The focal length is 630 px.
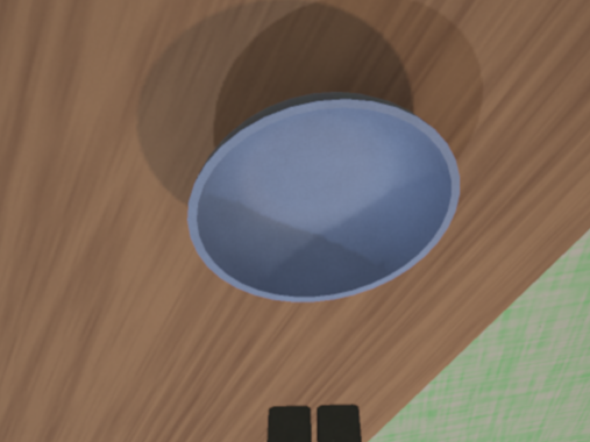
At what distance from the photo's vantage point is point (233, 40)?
0.201 m

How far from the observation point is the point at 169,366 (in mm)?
321

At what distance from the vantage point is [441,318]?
325 millimetres

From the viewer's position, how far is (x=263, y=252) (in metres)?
0.252

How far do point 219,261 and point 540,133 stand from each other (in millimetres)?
135

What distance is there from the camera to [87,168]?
0.750ft

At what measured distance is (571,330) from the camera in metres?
0.357

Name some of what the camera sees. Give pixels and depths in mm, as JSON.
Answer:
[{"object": "bowl", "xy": [322, 198], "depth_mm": 248}]

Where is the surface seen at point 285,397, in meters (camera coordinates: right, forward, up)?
(-0.005, 0.358, -0.100)

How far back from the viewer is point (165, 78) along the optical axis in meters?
0.207

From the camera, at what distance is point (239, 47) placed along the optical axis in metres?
0.203

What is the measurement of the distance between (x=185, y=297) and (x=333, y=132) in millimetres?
109

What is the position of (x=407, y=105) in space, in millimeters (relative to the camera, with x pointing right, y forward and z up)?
(41, 227, 42)
